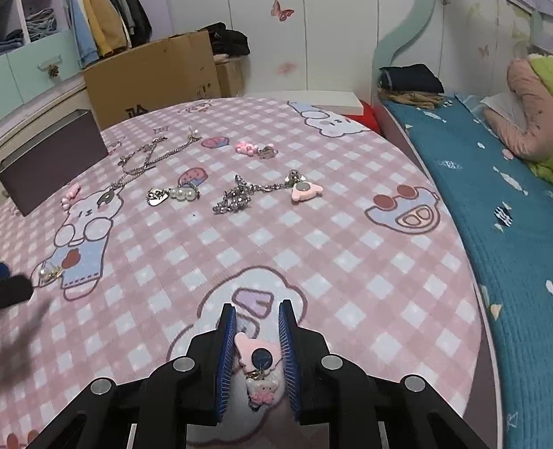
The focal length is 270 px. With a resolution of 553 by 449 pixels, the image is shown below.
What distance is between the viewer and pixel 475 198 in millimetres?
624

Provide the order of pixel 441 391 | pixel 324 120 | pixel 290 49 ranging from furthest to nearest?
pixel 290 49 → pixel 324 120 → pixel 441 391

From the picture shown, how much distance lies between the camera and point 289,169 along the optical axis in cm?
22.2

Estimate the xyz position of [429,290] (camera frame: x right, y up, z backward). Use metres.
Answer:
(0.085, -0.034, -0.129)

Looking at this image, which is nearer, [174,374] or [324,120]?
[174,374]

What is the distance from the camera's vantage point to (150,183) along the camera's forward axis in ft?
0.746

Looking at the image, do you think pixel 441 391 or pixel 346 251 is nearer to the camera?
pixel 441 391

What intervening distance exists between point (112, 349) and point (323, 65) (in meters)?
1.606

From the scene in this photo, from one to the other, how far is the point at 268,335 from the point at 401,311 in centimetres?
6.8

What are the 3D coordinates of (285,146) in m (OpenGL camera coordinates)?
(0.009, 0.074, -0.251)

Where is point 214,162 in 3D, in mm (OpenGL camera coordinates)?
(-56, 58, -241)

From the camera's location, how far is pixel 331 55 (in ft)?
4.224

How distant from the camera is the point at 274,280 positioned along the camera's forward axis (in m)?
0.142

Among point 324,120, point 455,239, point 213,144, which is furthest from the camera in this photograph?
point 324,120

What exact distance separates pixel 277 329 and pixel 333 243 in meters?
0.063

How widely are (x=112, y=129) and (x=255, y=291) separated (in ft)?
1.332

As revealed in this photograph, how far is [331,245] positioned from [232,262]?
59 mm

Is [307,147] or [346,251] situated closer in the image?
[346,251]

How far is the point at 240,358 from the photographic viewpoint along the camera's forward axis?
0.110 m

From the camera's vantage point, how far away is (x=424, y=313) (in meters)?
0.119

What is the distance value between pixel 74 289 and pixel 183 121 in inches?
10.48

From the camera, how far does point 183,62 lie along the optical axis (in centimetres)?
76.4

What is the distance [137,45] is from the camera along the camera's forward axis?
42.36 inches
